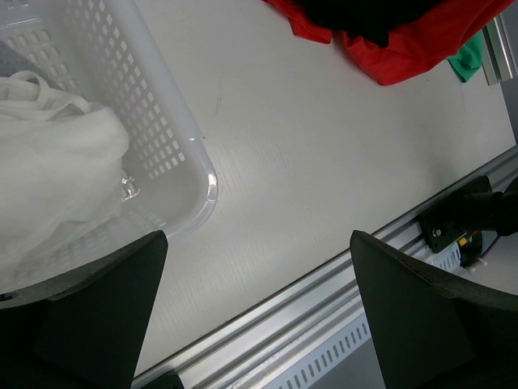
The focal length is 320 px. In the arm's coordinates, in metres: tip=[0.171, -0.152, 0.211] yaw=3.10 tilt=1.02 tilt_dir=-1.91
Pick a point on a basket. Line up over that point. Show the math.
Basket: at (94, 46)
Going straight down, the gripper lands at: (201, 229)
Gap right in the picture ≈ -0.080 m
Gap up in the picture ≈ 0.152 m
Picture right, in the arm's axes = (cos(yaw), sin(yaw)) = (cos(3.10), sin(3.10)) = (-0.999, 0.042)
Picture up, in the arm's axes = (-sin(yaw), cos(yaw)) = (-0.042, -0.999)
Move = gap right · picture right + gap up · picture up = -0.080 · (-0.999, 0.042) + 0.152 · (-0.042, -0.999) = (0.074, -0.155) m
Goal = tip + move = (0.171, -0.152) + (0.074, -0.155) = (0.245, -0.307) m
Distance to move = √(0.074² + (-0.155)²) = 0.172 m
Lined up before the move (within 0.02 m)? 0.172 ≥ 0.02, so no
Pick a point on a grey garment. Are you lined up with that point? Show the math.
Grey garment: at (13, 62)
Going straight down, the gripper lands at: (201, 229)
Gap right in the picture ≈ -0.144 m
Gap up in the picture ≈ 0.144 m
Picture right, in the arm's axes = (cos(yaw), sin(yaw)) = (cos(3.10), sin(3.10)) = (-0.999, 0.042)
Picture up, in the arm's axes = (-sin(yaw), cos(yaw)) = (-0.042, -0.999)
Move = gap right · picture right + gap up · picture up = -0.144 · (-0.999, 0.042) + 0.144 · (-0.042, -0.999) = (0.138, -0.150) m
Goal = tip + move = (0.171, -0.152) + (0.138, -0.150) = (0.309, -0.302) m
Distance to move = √(0.138² + (-0.150)²) = 0.204 m
Lined up (within 0.02 m)? 0.204 ≥ 0.02, so no
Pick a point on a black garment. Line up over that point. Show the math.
Black garment: at (367, 19)
Going straight down, the gripper lands at: (201, 229)
Gap right in the picture ≈ 0.238 m
Gap up in the picture ≈ 0.270 m
Picture right, in the arm's axes = (cos(yaw), sin(yaw)) = (cos(3.10), sin(3.10)) = (-0.999, 0.042)
Picture up, in the arm's axes = (-sin(yaw), cos(yaw)) = (-0.042, -0.999)
Move = gap right · picture right + gap up · picture up = 0.238 · (-0.999, 0.042) + 0.270 · (-0.042, -0.999) = (-0.249, -0.260) m
Goal = tip + move = (0.171, -0.152) + (-0.249, -0.260) = (-0.078, -0.412) m
Distance to move = √((-0.249)² + (-0.260)²) = 0.360 m
Lined up before the move (within 0.02 m)? 0.360 ≥ 0.02, so no
